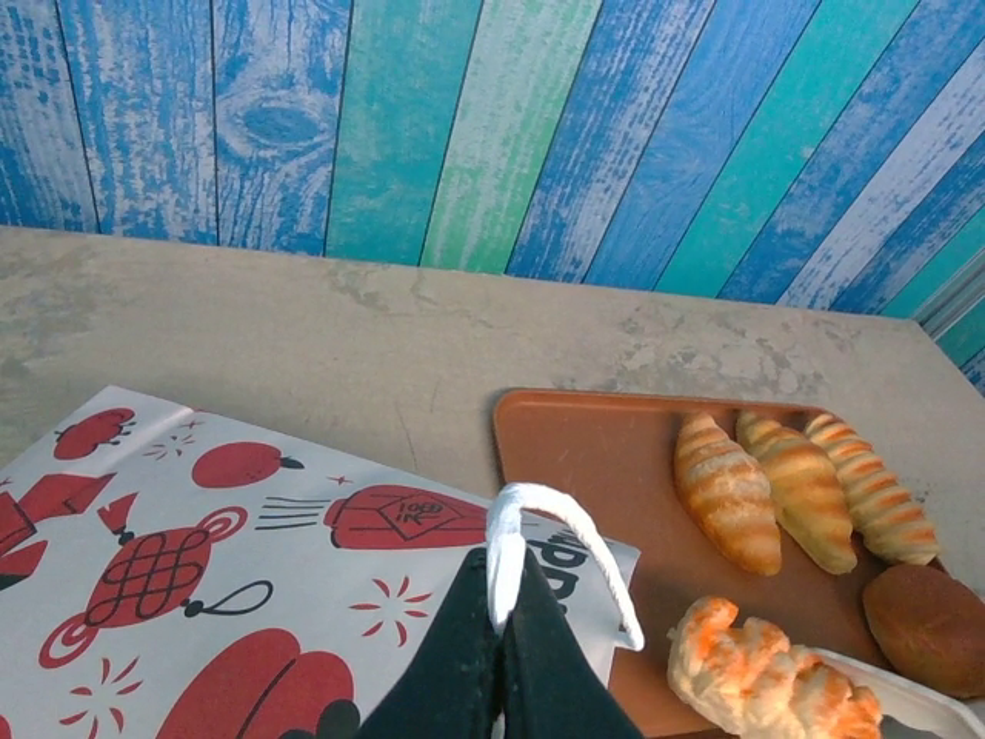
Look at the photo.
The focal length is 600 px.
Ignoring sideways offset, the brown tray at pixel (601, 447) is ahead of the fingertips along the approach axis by 34.5 cm.
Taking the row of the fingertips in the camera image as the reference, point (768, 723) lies below it.
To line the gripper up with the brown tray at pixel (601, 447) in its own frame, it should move 8.5 cm to the right and 21.0 cm down.
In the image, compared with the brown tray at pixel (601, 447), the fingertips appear lower.
